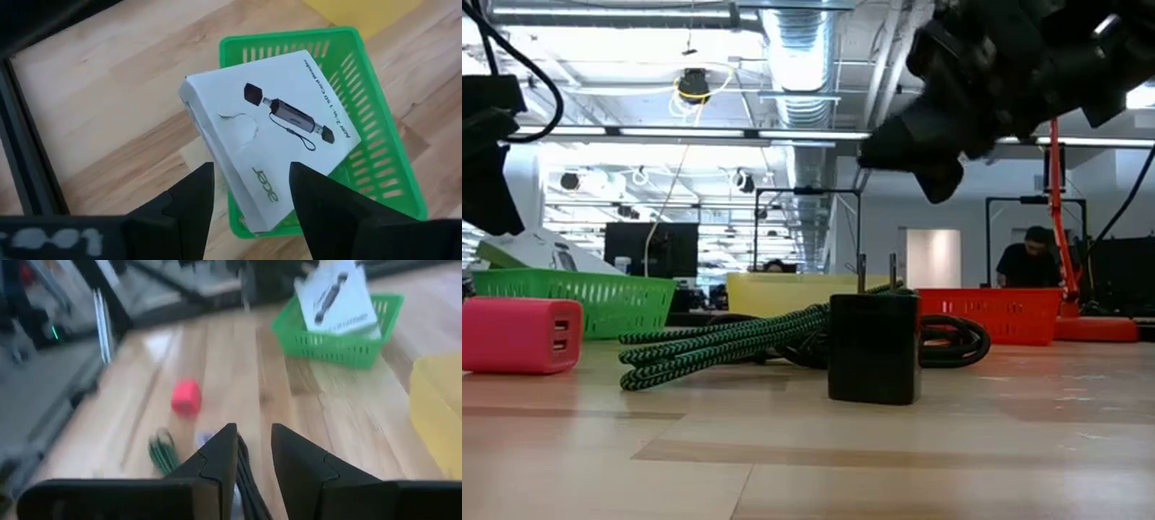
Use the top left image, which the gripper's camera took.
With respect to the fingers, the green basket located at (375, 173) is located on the right.
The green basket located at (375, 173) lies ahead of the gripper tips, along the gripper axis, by 2.0 inches.
